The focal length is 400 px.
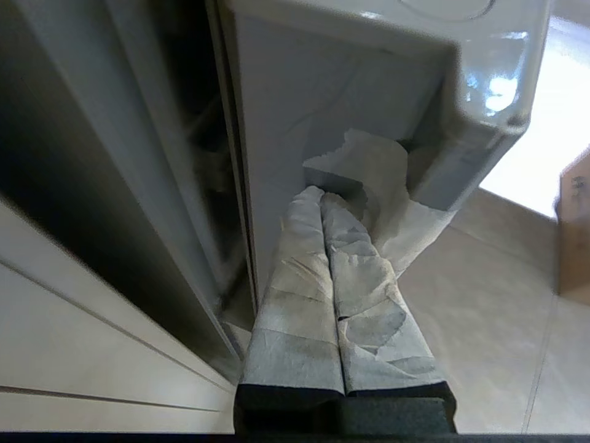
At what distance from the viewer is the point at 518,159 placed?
1457 millimetres

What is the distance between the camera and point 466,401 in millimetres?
1097

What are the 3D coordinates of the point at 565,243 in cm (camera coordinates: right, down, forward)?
(87.5, 7.1, 131.7)

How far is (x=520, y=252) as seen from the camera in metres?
1.30

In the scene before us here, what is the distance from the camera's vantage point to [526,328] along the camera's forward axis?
3.905 ft

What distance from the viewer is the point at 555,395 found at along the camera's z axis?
1.11 m

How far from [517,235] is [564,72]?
2.663 feet

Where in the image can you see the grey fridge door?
[285, 122]

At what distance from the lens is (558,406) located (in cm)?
109.4

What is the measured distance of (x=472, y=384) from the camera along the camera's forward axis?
112.3cm

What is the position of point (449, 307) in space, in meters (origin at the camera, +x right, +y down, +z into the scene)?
(0.465, 0.260, 1.220)

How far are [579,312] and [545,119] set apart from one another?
0.74 metres

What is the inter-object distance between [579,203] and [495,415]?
708 mm

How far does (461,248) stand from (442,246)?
0.07 meters

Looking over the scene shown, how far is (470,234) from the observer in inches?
52.34
